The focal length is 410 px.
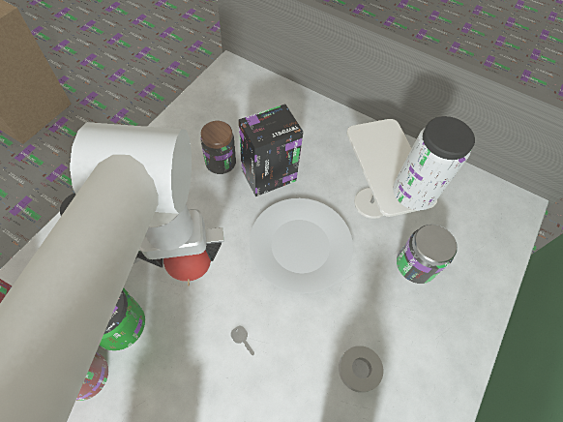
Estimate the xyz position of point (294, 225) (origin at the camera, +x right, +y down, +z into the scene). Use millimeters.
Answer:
(26, 27, 800)

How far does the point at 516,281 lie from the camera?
0.769 metres

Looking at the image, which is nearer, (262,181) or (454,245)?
(454,245)

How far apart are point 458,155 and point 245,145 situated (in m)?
0.367

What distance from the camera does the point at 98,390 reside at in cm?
63.2

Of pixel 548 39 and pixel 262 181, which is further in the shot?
pixel 548 39

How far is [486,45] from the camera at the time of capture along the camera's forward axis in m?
2.299

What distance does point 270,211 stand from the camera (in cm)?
80.0

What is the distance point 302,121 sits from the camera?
0.936 meters

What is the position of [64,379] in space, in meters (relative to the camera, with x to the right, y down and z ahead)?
(-0.115, 0.090, 0.214)

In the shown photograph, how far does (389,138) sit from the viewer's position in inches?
29.12

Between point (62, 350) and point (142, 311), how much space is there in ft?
1.635

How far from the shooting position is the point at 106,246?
27.7 cm

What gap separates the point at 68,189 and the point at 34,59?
55.3cm

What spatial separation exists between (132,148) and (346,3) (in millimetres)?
2450

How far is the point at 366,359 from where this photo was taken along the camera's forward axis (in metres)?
0.671

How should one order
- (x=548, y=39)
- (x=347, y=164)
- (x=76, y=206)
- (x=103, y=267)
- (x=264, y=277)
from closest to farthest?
(x=103, y=267) < (x=76, y=206) < (x=264, y=277) < (x=347, y=164) < (x=548, y=39)
